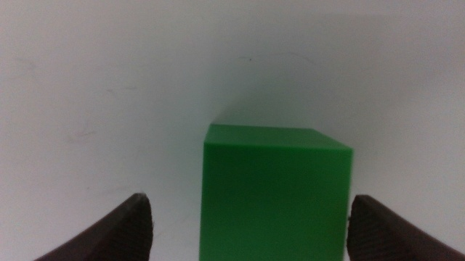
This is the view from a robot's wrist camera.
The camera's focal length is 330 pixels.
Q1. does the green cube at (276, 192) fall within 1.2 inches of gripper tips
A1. Yes.

